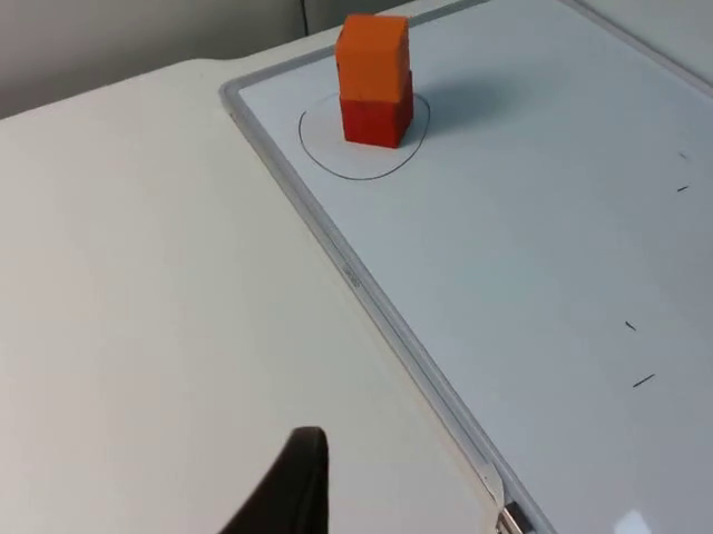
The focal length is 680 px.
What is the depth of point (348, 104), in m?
0.579
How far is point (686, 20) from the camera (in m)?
0.717
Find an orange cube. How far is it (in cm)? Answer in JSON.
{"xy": [374, 56], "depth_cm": 53.5}
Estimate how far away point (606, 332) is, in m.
0.463
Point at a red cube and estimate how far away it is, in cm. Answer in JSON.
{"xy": [374, 120], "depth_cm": 58.6}
